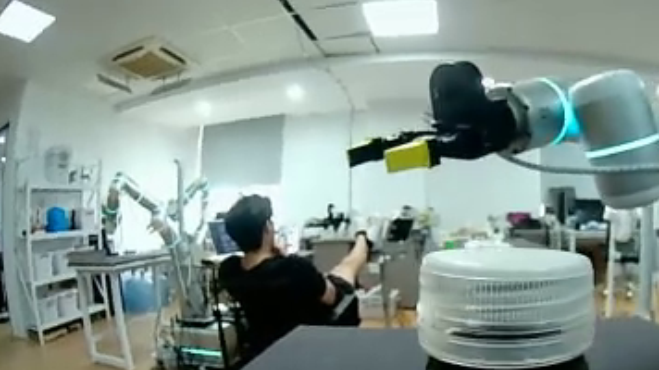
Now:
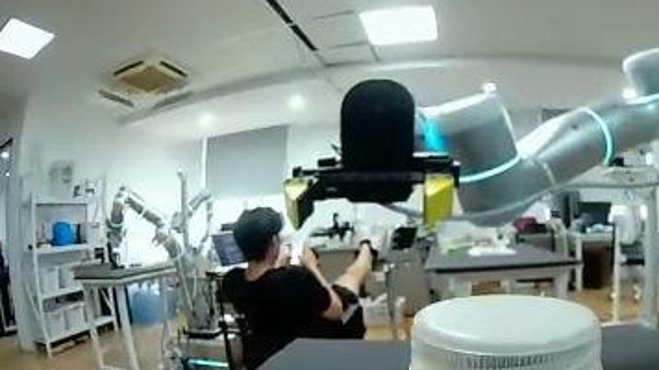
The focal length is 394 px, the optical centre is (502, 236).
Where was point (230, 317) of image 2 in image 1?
[224, 306]
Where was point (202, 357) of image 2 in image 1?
[195, 346]
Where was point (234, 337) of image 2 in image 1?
[228, 326]
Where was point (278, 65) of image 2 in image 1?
[278, 54]
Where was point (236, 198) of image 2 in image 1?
[231, 187]
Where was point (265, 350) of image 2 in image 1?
[262, 339]
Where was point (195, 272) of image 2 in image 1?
[190, 260]
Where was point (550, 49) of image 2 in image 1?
[550, 45]
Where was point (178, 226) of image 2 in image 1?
[174, 213]
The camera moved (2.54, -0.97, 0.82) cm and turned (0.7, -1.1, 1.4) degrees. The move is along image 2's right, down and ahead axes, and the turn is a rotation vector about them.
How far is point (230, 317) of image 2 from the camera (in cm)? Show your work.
Match in image 1: (224, 306)
Lens distortion: too large to triangulate
Depth by eye ≈ 232.6 cm
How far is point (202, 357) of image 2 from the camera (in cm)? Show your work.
Match in image 1: (195, 346)
Lens distortion: too large to triangulate
Depth by eye ≈ 218.1 cm
